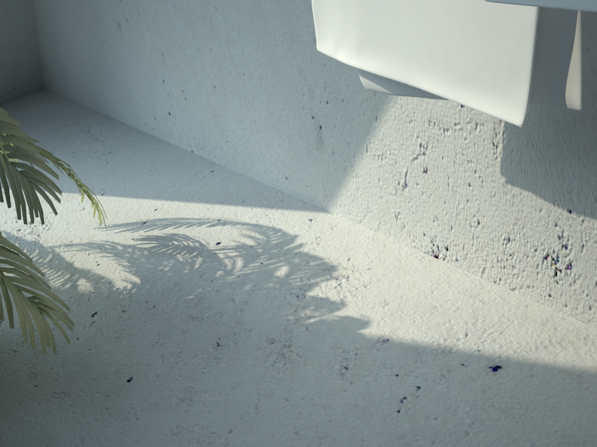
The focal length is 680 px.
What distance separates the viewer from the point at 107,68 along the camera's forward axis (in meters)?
2.41

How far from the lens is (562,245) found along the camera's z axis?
1190 millimetres

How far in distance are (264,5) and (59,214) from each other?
0.87 meters

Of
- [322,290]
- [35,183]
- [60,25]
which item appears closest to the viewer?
[35,183]

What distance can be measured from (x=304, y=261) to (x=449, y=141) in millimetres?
445

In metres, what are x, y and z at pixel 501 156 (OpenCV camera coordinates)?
(0.36, -0.12, 1.21)

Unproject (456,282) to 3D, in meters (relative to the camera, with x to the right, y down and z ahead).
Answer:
(0.32, 0.12, 1.39)

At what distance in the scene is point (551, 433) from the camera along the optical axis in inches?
40.8

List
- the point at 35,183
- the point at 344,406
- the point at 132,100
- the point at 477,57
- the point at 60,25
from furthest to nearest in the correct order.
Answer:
the point at 60,25
the point at 132,100
the point at 35,183
the point at 344,406
the point at 477,57

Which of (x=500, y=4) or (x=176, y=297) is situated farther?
(x=176, y=297)

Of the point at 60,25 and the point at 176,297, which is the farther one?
the point at 60,25

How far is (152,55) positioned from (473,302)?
1.28 m

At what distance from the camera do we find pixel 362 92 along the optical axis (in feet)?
4.65

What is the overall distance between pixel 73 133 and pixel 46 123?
217mm

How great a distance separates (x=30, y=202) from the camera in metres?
1.32

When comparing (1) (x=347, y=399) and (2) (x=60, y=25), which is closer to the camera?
(1) (x=347, y=399)

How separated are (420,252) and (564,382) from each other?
1.53 feet

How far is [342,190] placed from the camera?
64.3 inches

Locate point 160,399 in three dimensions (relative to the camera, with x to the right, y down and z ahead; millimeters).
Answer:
(-254, 324, 1245)

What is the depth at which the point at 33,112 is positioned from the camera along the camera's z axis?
279 cm

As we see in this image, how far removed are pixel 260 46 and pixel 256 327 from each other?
674 mm

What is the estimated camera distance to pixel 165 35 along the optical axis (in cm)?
196

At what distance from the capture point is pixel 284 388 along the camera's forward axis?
121cm
